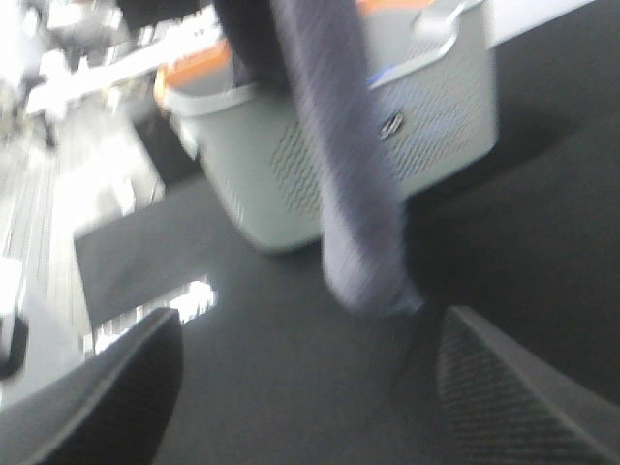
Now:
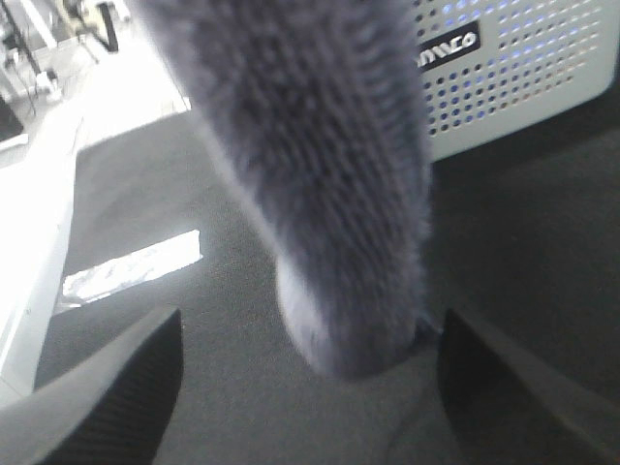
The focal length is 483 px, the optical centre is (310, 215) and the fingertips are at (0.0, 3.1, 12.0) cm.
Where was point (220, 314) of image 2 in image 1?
[241, 330]
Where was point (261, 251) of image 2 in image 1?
[263, 286]
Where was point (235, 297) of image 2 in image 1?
[251, 318]
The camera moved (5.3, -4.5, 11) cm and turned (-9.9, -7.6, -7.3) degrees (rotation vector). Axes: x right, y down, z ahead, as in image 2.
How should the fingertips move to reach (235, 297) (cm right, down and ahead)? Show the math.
Same point in image 1: (251, 318)
Lens distortion: small
Corrected for the turn = (251, 318) rotated by (9.9, 7.6, 7.3) degrees = (309, 229)
Disparity in x = 309 - 235 = 74 px
Pixels from centre = 309 - 310 = -1 px
Depth = (focal length · move right - pixels from centre · move ahead) / disparity = (483 · 5.3 - (-1) · 11) / 74 = (2559.9 - (-11)) / 74 = 2570.9 / 74 = 34.7 cm
Right of the camera = (x - centre x) · depth / focal length = (235 - 310) · 34.7 / 483 = -5.4 cm
Down from the camera = (y - centre y) · depth / focal length = (297 - 215) · 34.7 / 483 = 5.9 cm
From the fingertips = (right, down, depth) - fingertips = (-5.4, 5.9, 34.7) - (0.0, 3.1, 12.0) = (-5.4, 2.8, 22.7) cm
Would closing now pinch that exact spot? no
